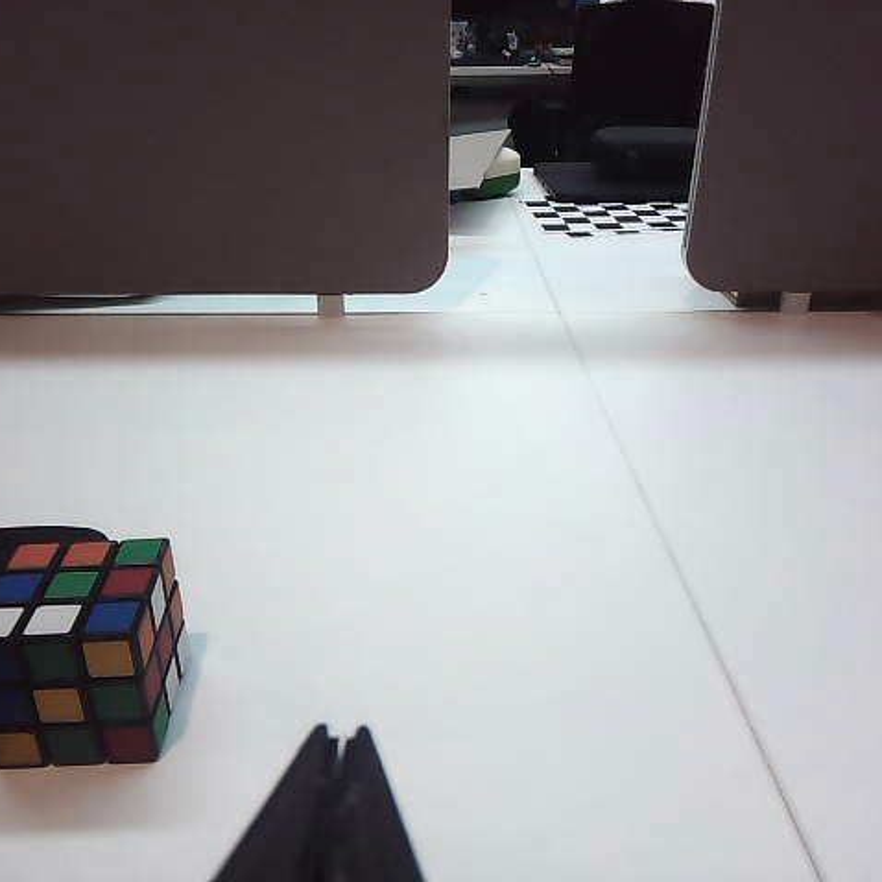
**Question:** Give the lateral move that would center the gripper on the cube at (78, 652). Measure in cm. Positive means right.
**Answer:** -10.7

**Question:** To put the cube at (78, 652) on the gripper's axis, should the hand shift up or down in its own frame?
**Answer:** down

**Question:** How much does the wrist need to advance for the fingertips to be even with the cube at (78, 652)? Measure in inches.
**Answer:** 5.3

